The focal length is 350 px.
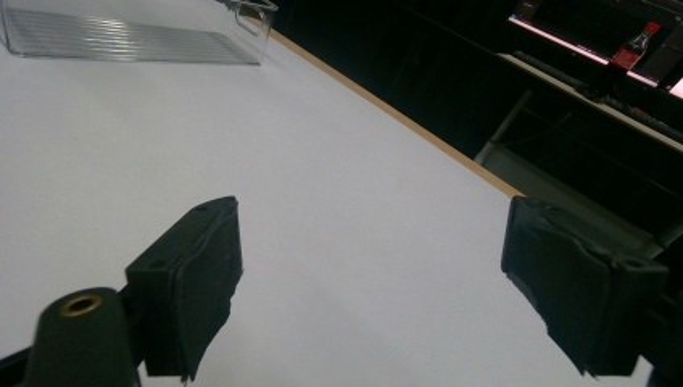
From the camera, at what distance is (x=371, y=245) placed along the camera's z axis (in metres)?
0.259

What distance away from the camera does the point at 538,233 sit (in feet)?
0.269

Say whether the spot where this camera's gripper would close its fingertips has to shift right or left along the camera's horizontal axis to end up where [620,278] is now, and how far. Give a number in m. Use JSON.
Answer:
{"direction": "right", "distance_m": 0.042}

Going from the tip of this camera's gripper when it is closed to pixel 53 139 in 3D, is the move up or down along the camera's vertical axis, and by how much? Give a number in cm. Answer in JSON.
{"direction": "up", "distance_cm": 4.0}

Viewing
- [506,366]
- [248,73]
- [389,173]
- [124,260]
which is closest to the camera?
[124,260]

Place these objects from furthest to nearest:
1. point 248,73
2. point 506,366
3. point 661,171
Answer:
point 661,171
point 248,73
point 506,366

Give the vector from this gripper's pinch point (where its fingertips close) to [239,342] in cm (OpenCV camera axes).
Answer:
(-5.7, 6.4, 5.3)

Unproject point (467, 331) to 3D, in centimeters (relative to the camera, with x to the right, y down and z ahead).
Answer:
(8.3, 9.0, 22.8)

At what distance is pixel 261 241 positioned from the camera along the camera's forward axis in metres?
0.221

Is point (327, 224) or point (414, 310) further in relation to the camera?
point (327, 224)

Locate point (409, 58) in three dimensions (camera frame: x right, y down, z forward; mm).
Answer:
(298, -577, 1503)

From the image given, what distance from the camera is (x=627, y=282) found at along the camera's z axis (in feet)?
0.206

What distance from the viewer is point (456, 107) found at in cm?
179.2

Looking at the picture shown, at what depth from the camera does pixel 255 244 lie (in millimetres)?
217

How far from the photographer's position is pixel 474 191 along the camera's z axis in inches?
15.93

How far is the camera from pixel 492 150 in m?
1.661

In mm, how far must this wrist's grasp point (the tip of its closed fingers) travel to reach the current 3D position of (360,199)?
190

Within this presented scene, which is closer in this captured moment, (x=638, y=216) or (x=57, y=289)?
(x=57, y=289)

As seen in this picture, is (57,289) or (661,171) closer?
(57,289)

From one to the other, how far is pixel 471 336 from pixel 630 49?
4.085 feet

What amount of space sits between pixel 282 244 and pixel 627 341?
0.604 ft

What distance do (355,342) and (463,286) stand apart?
0.367 ft

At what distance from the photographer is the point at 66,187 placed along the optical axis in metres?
0.195

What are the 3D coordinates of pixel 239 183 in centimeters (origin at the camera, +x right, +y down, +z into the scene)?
(-7.4, -0.7, 25.7)

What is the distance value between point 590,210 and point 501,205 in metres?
1.437

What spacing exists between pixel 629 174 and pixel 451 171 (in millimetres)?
1497

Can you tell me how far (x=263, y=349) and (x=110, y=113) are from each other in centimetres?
21.2
